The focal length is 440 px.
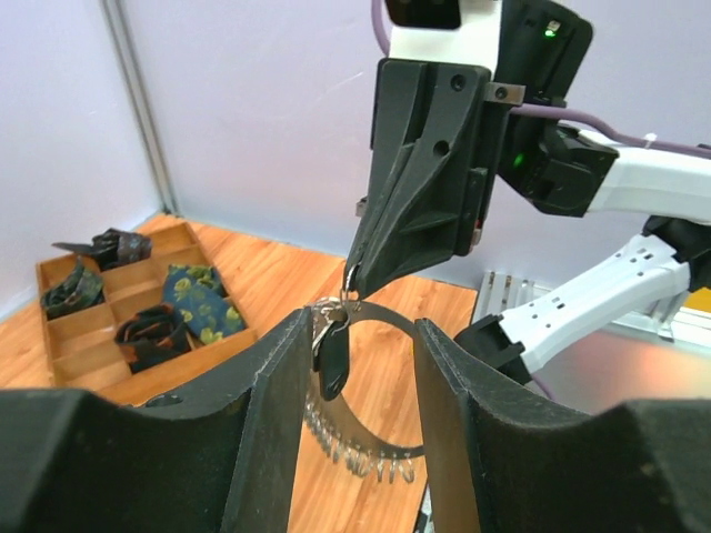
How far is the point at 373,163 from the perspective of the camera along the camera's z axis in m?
0.220

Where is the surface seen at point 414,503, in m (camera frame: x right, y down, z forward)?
(0.059, 0.264, 0.487)

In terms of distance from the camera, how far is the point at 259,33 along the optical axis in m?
0.715

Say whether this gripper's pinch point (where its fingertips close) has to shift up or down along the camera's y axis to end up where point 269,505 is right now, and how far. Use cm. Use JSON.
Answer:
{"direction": "down", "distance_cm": 3.1}

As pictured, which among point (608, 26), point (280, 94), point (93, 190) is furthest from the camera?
point (93, 190)

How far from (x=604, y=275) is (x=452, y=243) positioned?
12.14 inches

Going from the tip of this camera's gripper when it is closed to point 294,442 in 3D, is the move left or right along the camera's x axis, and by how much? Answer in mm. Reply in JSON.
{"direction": "left", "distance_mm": 18}

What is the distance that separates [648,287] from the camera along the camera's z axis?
450 mm

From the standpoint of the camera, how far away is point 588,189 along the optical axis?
319 mm

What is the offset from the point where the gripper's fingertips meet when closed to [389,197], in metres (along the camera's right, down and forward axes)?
(0.014, -0.054, 0.061)

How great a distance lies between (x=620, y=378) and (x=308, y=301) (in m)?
0.498

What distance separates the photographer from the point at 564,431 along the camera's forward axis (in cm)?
4.3

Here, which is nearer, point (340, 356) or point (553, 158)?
point (340, 356)

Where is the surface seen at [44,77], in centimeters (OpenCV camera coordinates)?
(-51.6, -31.4, 69.7)

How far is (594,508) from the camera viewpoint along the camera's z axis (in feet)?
0.128

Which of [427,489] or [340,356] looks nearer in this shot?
[340,356]

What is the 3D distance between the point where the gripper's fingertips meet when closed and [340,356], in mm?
55

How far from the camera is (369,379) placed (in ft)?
2.039

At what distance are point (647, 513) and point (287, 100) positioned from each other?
2.674 feet

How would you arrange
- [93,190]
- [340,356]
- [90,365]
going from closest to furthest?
[340,356] < [90,365] < [93,190]

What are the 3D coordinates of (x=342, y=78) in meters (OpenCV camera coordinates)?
(-0.032, -0.316, 0.711)

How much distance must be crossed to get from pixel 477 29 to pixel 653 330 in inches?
26.91

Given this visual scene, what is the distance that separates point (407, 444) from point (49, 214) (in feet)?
2.345

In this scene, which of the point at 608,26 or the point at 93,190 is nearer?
the point at 608,26

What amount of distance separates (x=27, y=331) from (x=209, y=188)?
0.433 metres

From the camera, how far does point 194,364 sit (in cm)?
60.0

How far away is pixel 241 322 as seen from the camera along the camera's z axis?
0.657 meters
